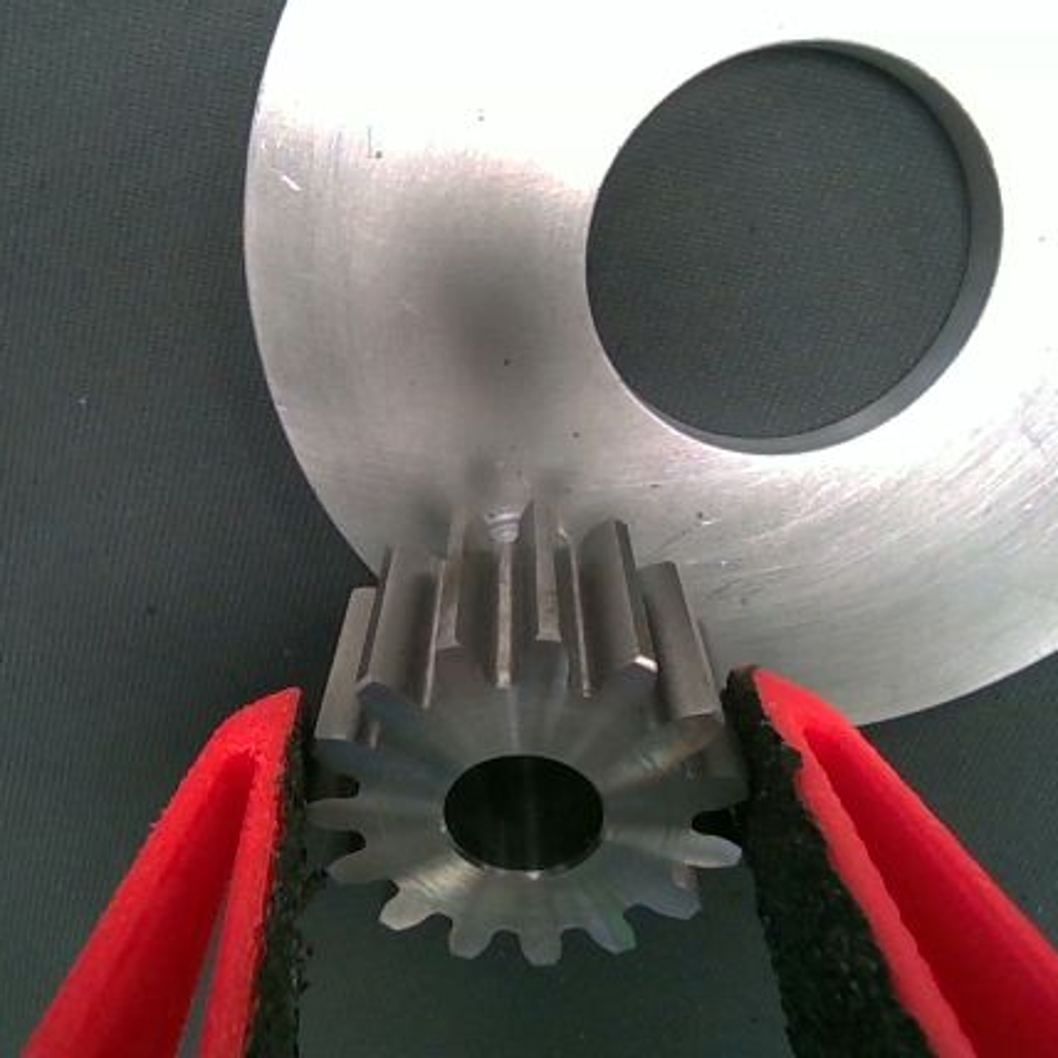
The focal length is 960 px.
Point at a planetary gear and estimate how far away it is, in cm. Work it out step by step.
Pixel: (525, 774)
Endpoints: (519, 942), (544, 507)
Span in the image = √((544 − 519)² + (942 − 507)²) = 436 px
Actual span ≈ 4.5 cm
Depth = focal length × actual span / span in the image = 960 × 4.5 / 436 = 9.9 cm
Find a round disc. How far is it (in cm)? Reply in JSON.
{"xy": [451, 196], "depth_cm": 11.7}
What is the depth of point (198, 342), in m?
0.131
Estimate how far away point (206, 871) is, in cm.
7.5
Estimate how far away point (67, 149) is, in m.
0.124
